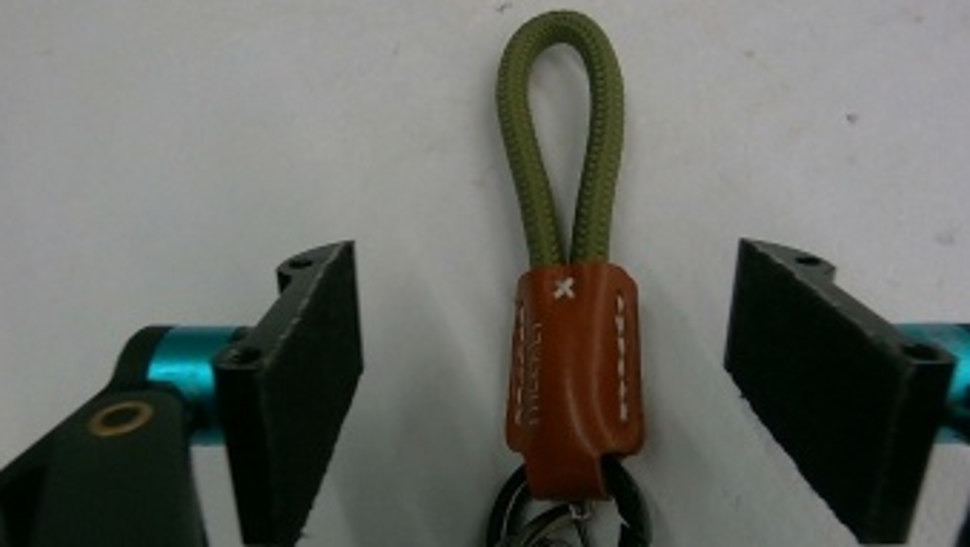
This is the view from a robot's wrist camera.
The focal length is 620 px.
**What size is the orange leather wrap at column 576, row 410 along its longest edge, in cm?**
3.9 cm

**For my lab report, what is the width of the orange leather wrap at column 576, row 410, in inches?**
0.9 in

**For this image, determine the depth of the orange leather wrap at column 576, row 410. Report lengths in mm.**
100 mm

